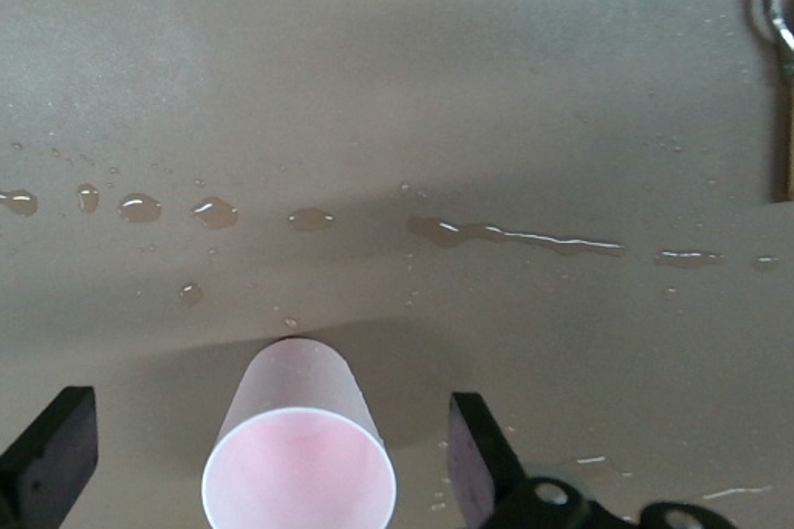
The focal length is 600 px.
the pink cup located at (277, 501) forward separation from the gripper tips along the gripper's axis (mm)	104
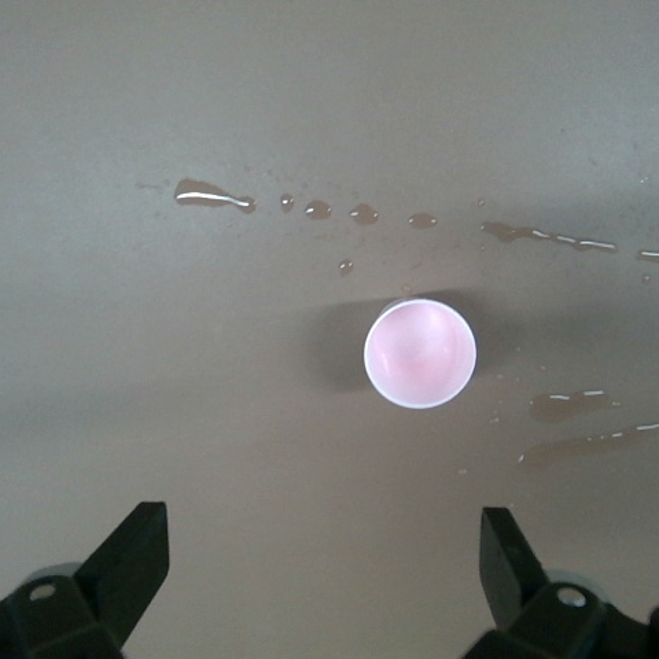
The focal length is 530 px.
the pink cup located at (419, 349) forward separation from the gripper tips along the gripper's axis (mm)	267
